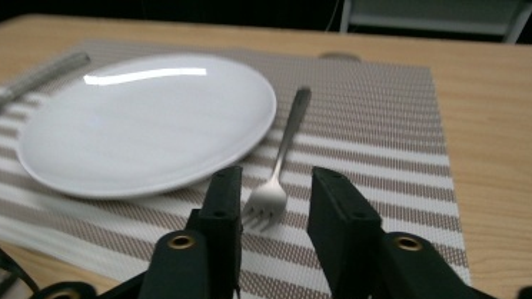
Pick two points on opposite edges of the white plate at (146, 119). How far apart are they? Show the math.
Real span ≈ 19.3 cm
Edges: (17, 155), (275, 96)
Apparent span = √((275 - 17)² + (155 - 96)²) = 265 px
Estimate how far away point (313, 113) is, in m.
0.27
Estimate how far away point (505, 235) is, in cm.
16.9
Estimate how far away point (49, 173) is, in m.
0.20
